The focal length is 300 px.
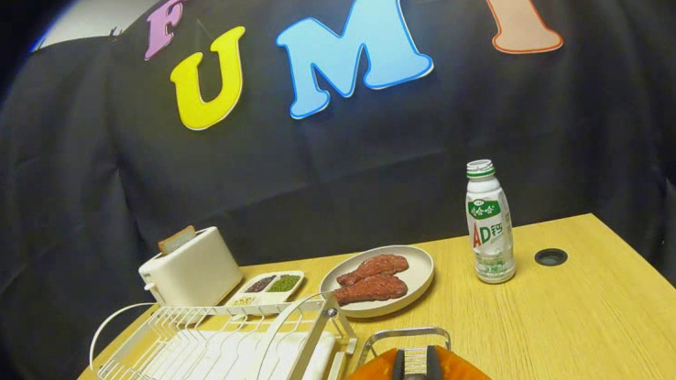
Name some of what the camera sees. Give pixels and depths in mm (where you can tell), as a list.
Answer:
- small wire basket (408, 338)
- white wire dish rack (224, 367)
- white toaster (187, 267): 529 mm
- beige round dish (417, 275)
- small white divided tray (268, 287): 550 mm
- light wooden table (601, 348): 157 mm

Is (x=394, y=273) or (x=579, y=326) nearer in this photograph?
(x=579, y=326)

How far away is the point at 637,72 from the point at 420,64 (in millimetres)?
463

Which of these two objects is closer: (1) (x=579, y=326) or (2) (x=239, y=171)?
(1) (x=579, y=326)

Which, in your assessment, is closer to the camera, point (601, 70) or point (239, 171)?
point (601, 70)

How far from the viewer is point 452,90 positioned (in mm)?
490

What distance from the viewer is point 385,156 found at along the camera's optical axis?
0.577 metres

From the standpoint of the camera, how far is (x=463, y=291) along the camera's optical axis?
1.150 feet

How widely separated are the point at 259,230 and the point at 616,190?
83.6 centimetres

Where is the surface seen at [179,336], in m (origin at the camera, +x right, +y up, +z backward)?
(-0.328, -0.291, -0.453)

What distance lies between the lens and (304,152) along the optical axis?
0.658 meters

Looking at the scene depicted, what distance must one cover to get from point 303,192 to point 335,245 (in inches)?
6.13

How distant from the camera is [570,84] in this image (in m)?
0.407

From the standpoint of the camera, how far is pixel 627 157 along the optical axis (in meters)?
0.390

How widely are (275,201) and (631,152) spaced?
808mm

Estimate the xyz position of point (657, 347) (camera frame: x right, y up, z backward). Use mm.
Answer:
(278, -156, -111)

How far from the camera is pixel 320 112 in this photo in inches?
24.46

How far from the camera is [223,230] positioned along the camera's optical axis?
0.803 meters
